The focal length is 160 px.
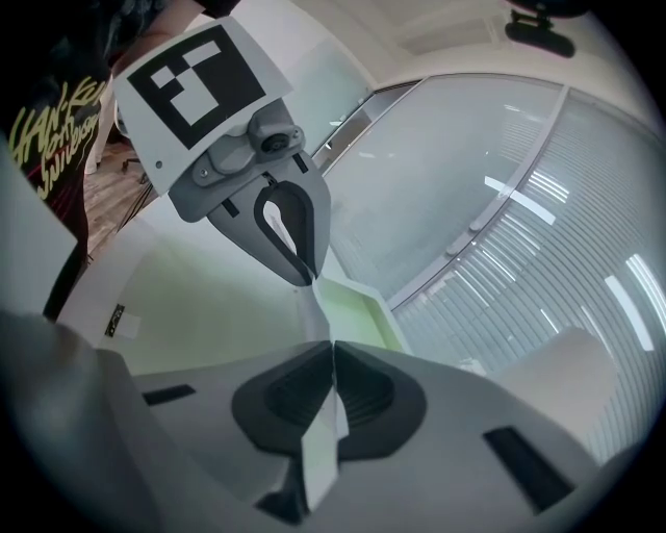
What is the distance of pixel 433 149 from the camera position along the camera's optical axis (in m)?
0.504

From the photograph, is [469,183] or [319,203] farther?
[469,183]

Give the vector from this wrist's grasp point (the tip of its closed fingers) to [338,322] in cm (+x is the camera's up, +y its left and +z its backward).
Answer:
(-6.3, -1.8, -20.2)

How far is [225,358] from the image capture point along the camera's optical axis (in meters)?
0.143

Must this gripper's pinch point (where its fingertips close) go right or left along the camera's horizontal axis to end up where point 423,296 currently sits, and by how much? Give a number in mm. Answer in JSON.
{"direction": "right", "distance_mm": 248}

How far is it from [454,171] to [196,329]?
760mm

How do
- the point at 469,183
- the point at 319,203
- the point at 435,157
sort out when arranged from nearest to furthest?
1. the point at 319,203
2. the point at 469,183
3. the point at 435,157

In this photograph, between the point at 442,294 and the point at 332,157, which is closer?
the point at 442,294

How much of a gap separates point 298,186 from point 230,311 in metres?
0.180

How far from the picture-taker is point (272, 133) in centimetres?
6.8

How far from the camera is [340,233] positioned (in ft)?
2.392

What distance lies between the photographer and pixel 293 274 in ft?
0.411

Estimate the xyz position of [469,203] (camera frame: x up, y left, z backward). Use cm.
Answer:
(18.1, -40.2, -36.1)

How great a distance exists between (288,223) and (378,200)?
59.4 cm

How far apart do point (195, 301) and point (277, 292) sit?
0.128 metres

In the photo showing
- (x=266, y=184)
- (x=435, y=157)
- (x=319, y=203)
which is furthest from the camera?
(x=435, y=157)

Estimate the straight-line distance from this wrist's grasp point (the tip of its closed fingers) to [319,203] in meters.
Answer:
0.103

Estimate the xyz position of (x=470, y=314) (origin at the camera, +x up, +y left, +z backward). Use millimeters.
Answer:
(-116, -318, -287)

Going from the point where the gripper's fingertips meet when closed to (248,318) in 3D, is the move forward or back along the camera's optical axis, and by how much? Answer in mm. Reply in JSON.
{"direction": "forward", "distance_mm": 87}

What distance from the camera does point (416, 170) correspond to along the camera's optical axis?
1.761 ft

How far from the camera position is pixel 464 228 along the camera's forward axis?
1.172 ft

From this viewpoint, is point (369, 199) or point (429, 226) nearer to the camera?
point (429, 226)

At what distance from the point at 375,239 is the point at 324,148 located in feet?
5.575

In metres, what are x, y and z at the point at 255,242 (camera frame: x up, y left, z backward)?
(0.016, 0.054, -0.102)

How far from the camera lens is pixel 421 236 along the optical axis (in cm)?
45.0

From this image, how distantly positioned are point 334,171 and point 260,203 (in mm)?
1080

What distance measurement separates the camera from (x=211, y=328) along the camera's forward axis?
0.152 metres
